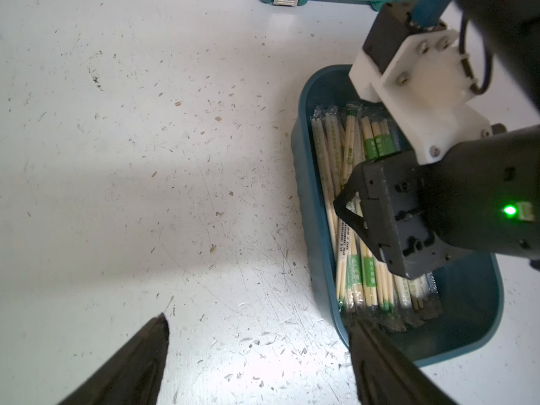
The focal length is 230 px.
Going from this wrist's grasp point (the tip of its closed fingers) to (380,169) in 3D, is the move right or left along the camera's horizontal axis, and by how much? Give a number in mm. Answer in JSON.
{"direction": "right", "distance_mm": 69}

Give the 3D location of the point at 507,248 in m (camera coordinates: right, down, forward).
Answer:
(0.110, 0.020, 0.110)

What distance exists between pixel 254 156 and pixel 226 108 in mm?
61

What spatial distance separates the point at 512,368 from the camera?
10.55 inches

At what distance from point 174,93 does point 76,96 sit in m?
0.094

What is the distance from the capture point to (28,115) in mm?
206

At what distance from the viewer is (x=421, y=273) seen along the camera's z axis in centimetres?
14.3

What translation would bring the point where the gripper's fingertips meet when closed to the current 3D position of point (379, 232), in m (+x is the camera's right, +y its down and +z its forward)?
(0.076, -0.032, 0.056)

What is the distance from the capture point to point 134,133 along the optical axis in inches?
8.84

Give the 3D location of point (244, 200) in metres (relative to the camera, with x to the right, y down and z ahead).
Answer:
(-0.028, -0.002, 0.236)

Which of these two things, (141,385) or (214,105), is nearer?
(141,385)

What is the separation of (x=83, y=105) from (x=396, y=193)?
0.945 ft

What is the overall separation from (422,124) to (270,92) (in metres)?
0.181

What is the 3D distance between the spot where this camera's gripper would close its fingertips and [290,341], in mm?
148

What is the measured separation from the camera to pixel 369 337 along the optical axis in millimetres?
83

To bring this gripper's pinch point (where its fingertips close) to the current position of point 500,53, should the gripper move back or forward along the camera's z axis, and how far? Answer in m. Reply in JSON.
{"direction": "back", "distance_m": 0.026}

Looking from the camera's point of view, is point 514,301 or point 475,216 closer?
point 475,216

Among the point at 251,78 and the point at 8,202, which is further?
the point at 251,78

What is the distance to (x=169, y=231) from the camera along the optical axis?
0.703 ft

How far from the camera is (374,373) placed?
0.080 m

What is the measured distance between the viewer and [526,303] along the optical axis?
29.0 centimetres

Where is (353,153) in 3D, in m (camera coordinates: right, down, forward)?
(0.094, -0.052, 0.262)

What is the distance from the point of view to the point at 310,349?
0.223 metres

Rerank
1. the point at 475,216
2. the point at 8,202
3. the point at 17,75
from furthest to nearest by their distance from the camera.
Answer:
the point at 17,75 > the point at 8,202 > the point at 475,216

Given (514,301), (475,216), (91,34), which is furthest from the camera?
(514,301)

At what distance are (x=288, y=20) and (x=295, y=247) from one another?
0.274 metres

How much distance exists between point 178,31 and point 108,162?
0.164 metres
